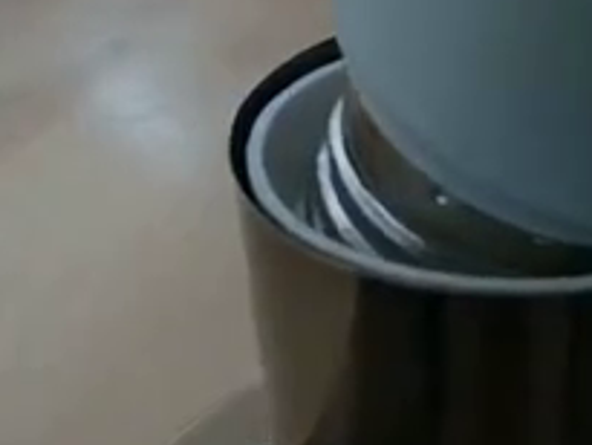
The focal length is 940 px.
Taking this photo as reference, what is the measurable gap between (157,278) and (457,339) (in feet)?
0.447

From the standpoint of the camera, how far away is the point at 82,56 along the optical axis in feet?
0.943

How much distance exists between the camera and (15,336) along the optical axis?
179 mm

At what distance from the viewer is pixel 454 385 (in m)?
0.063

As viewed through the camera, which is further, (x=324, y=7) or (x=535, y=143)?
(x=324, y=7)

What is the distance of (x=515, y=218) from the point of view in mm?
60

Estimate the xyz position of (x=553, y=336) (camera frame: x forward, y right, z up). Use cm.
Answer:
(6.0, 1.7, -0.7)

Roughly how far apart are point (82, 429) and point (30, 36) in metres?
0.177

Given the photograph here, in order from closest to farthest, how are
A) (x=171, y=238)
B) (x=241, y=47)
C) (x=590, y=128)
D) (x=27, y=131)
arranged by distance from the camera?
(x=590, y=128) < (x=171, y=238) < (x=27, y=131) < (x=241, y=47)

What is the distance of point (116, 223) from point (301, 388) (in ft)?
0.468

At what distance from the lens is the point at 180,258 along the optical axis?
19.7 cm

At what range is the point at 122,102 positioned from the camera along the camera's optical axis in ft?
0.851

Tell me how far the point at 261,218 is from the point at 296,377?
13 mm

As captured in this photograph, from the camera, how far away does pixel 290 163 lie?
0.075 meters

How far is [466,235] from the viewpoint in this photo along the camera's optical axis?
0.063 meters

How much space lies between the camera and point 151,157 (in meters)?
0.233

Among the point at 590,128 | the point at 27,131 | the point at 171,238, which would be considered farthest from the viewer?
the point at 27,131

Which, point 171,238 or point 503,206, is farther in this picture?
point 171,238

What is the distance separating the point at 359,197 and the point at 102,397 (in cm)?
10.7

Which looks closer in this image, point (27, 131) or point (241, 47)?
point (27, 131)

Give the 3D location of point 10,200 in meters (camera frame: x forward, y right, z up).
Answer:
(0.222, -0.064, 0.004)

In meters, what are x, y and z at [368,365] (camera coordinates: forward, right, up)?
(0.065, 0.005, -0.010)

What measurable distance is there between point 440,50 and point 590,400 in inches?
1.02
